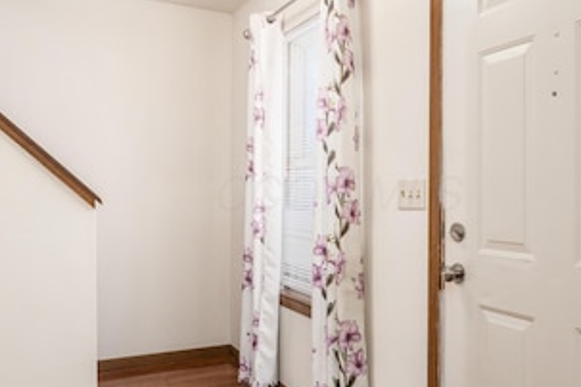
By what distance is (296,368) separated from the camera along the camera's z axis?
9.65ft

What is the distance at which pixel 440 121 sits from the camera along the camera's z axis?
1.84 meters

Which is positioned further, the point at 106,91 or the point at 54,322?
the point at 106,91

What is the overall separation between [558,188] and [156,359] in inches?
117

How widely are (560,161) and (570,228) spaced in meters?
0.18

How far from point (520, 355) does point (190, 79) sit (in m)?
2.93

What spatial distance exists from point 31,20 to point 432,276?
2.90 meters

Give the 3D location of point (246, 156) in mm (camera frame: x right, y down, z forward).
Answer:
(-271, -243, 3638)

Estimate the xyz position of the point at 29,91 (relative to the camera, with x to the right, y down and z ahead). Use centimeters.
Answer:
(-154, -61, 347)

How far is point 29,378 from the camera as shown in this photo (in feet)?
7.88

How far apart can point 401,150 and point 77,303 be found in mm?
1532

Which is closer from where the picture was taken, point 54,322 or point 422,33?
point 422,33

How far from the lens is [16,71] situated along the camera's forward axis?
11.3ft

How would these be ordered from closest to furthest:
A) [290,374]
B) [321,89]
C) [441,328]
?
1. [441,328]
2. [321,89]
3. [290,374]

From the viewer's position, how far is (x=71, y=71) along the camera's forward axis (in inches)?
140

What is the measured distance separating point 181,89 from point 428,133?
7.60ft

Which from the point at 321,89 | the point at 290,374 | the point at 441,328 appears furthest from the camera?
the point at 290,374

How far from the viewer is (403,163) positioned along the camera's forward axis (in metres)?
2.05

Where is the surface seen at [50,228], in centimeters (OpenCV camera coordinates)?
(-99, 15, 241)

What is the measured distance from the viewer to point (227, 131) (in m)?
3.95

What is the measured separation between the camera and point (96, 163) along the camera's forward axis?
11.8ft

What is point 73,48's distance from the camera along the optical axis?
11.6 feet

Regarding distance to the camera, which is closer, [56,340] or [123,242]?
[56,340]
